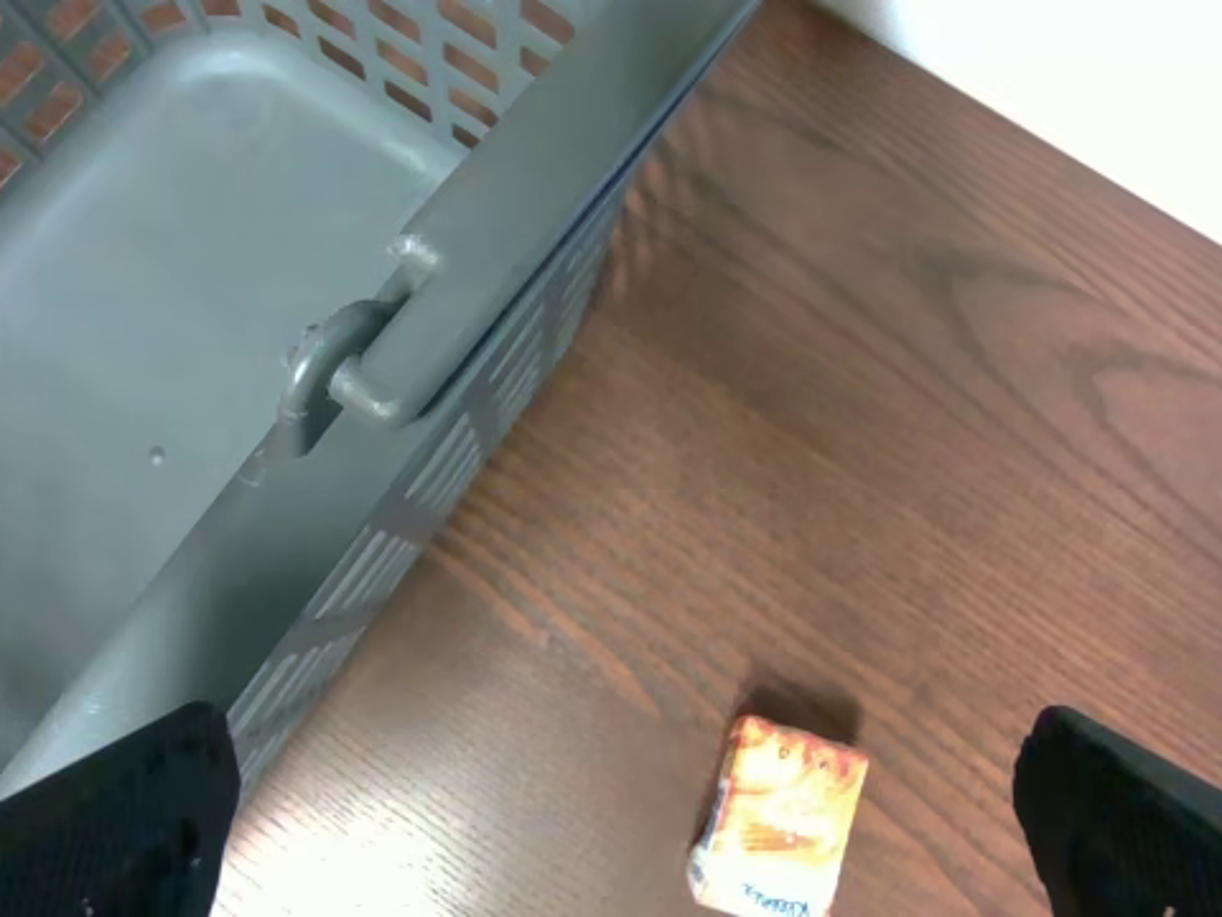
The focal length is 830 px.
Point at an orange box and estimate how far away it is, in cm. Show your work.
Location: (770, 852)
Opposite edges: (715, 806), (844, 848)
Span in the image = √((844 - 715)² + (848 - 806)²) = 136 px
True span ≈ 5.3 cm
Distance = focal length · true span / span in the image = 830 · 5.3 / 136 = 32.3 cm
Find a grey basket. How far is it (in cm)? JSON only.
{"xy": [136, 480], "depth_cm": 35.9}
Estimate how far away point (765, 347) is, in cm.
39.6
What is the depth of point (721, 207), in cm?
40.9
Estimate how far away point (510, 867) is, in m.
0.345
